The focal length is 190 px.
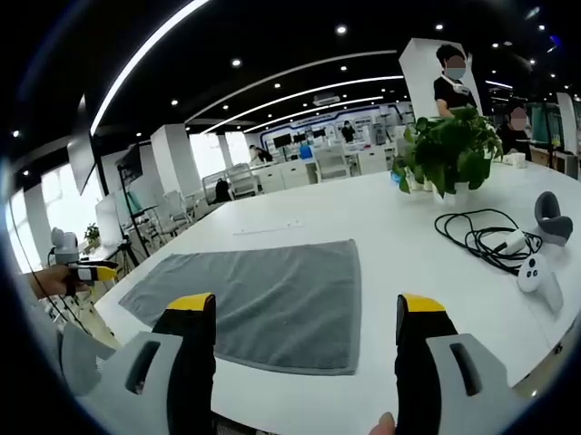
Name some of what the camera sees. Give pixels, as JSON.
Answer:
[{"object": "grey controller", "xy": [551, 217]}]

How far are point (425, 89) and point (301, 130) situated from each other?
4.237 metres

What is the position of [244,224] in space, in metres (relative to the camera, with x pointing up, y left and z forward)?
(-0.059, 0.244, 0.805)

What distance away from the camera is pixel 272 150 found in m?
6.169

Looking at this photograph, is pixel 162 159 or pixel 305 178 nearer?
pixel 305 178

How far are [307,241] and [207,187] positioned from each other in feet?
10.071

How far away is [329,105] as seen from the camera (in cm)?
555.7

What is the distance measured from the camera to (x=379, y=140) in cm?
315.2

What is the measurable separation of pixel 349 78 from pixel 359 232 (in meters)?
5.395

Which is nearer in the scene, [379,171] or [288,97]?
[379,171]

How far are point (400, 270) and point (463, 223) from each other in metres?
0.254

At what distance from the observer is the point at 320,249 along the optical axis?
1.547 feet

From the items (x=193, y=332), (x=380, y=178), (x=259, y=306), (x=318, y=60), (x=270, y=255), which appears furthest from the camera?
(x=318, y=60)

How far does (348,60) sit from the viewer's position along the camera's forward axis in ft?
10.672

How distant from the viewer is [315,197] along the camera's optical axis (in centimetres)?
92.8

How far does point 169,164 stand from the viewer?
145.16 inches

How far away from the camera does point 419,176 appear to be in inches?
18.77

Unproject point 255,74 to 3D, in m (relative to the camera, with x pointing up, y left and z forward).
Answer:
(2.877, 0.961, 3.226)
